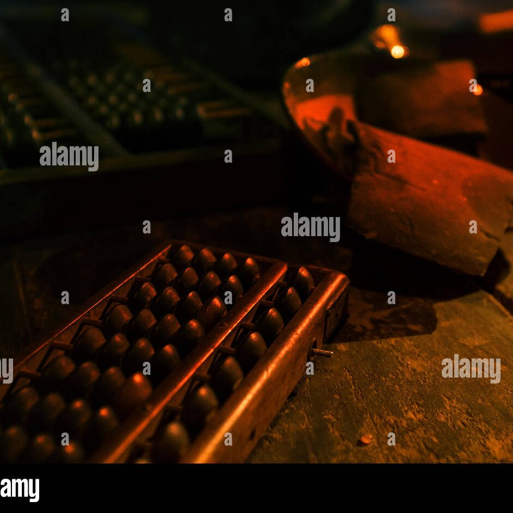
Given the abacus bead at [199, 408] and the rusty metal object at [494, 146], the farther one from the lens is the rusty metal object.
Measured from the camera, the abacus divider bar at [184, 372] is 286 millimetres away.
The distance of the spot at [115, 197] from the abacus bead at [199, 408] is about 193 millimetres.
The distance between the lens and the spot at [488, 230] is 370 millimetres.
Looking through the camera, the spot at [144, 207] is about 442 millimetres away.
